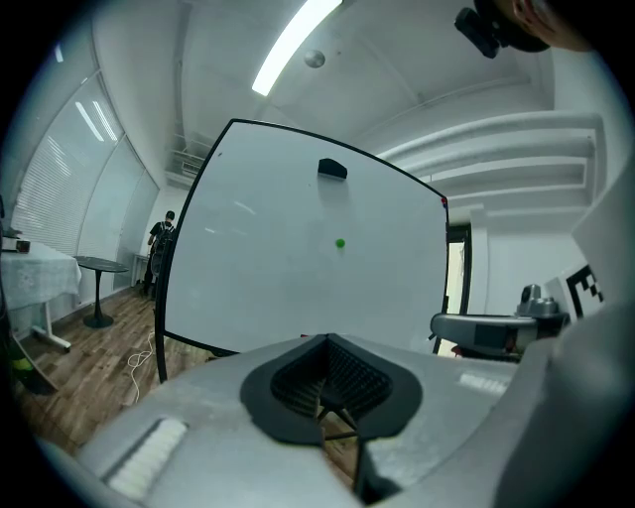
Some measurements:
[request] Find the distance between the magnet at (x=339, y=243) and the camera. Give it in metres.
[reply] 0.531
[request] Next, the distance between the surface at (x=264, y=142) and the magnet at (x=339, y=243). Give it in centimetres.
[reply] 50.8
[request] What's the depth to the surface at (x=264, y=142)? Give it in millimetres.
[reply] 493
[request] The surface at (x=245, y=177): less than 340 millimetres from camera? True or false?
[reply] False.
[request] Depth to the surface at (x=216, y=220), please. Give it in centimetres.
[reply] 43.4
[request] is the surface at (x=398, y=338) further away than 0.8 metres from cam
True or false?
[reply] False.
